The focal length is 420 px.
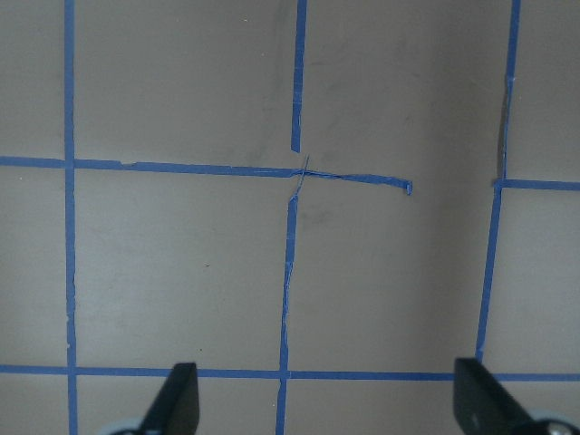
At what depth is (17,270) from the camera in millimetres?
467

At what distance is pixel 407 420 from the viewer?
51.9cm

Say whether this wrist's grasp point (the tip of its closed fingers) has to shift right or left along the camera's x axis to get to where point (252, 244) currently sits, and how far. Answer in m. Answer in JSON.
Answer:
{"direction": "left", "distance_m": 0.056}

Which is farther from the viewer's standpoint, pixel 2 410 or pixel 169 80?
pixel 2 410

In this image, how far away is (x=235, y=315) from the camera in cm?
48.9

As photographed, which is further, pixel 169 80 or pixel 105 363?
pixel 105 363

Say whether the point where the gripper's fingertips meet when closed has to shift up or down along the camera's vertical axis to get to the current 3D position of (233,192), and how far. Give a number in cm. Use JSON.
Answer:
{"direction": "up", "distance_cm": 8.7}

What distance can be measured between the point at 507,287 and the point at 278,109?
0.34m

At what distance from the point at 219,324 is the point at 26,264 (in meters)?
0.23

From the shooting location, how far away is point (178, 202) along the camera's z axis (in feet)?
1.53

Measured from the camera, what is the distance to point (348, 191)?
47.6 centimetres

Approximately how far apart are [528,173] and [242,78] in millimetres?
343

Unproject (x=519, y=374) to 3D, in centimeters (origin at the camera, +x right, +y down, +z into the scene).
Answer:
(28.3, 19.3, 51.9)

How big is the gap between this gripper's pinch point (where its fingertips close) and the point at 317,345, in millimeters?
352

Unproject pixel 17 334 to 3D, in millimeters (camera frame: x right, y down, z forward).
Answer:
(-312, 132, 478)

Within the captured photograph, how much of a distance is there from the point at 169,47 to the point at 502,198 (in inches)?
16.05

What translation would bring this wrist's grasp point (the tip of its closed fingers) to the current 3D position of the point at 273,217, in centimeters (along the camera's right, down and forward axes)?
(-3.2, -5.9, 31.5)

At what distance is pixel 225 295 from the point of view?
485 millimetres

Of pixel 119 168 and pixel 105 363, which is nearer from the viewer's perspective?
pixel 119 168

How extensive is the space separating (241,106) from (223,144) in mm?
46

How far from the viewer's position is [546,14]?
46.2 centimetres

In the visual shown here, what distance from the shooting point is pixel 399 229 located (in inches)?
19.10

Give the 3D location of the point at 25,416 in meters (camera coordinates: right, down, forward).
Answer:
(-0.312, 0.232, 0.491)

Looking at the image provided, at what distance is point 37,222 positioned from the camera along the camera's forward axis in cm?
46.2

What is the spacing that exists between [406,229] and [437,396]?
213 mm
